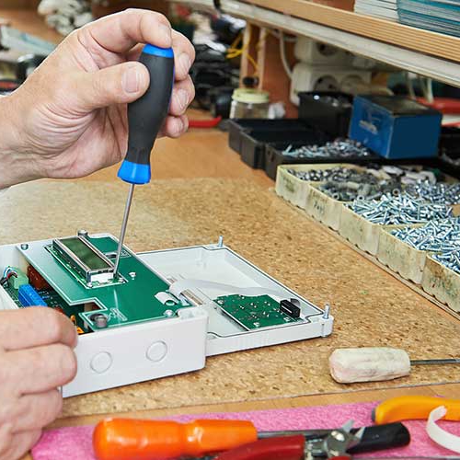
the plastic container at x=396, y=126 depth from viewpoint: 4.2 feet.
